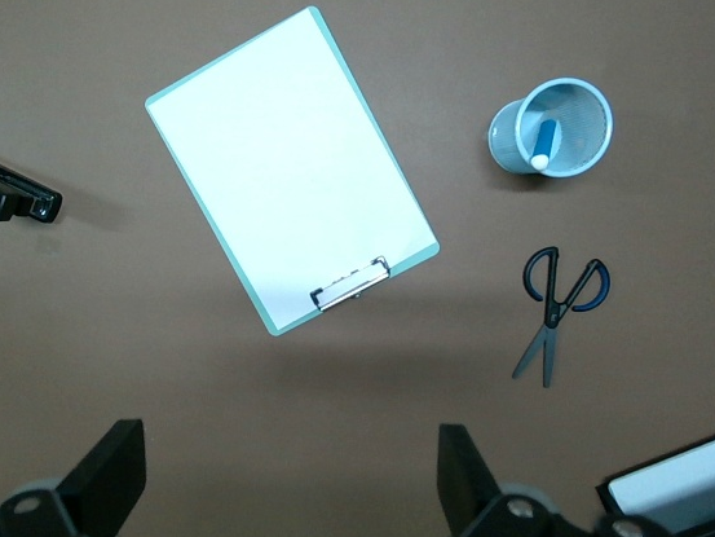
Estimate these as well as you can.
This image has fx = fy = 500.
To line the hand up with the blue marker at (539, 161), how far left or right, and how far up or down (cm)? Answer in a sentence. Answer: Move 20.3 centimeters right and 10.9 centimeters up.
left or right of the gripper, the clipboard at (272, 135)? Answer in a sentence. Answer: For the clipboard at (272, 135), it's left.
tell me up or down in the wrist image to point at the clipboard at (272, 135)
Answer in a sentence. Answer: Go up to aim at the clipboard at (272, 135).
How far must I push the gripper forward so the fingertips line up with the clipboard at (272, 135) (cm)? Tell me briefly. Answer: Roughly 42.1 centimeters ahead of the tips.
